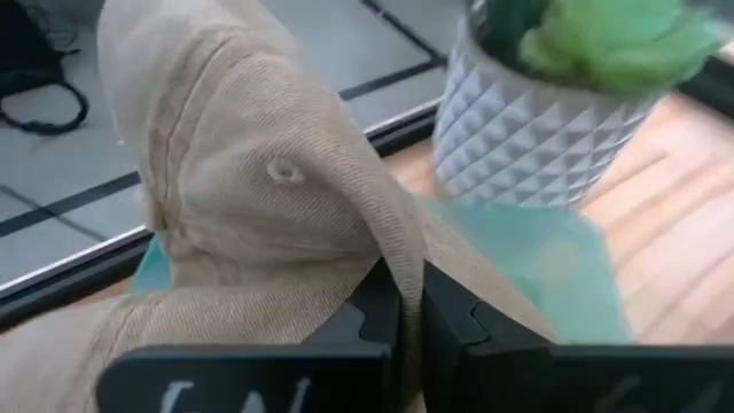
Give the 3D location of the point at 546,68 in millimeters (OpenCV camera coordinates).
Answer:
(91, -73, 189)

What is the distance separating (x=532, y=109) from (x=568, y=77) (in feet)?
0.073

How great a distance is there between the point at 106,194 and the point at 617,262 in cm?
161.3

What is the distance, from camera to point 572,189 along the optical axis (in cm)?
24.7

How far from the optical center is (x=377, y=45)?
2.041 meters

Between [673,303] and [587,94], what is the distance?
17.5 centimetres

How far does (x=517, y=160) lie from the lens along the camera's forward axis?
0.229 meters

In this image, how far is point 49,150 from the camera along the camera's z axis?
1483mm

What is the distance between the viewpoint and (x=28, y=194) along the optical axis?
53.39 inches

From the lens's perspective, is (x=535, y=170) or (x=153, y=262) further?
(x=153, y=262)

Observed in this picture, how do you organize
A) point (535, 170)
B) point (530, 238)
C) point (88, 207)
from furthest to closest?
point (88, 207) → point (530, 238) → point (535, 170)

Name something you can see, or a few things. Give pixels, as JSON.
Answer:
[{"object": "tan hat", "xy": [264, 196]}]

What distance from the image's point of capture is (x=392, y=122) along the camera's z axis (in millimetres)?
338

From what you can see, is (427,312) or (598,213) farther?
(598,213)

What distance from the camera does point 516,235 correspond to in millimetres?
286

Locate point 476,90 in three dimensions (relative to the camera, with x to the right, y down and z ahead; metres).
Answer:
(0.063, -0.071, 0.219)

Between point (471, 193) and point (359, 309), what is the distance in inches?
8.60

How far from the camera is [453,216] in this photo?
29.5cm
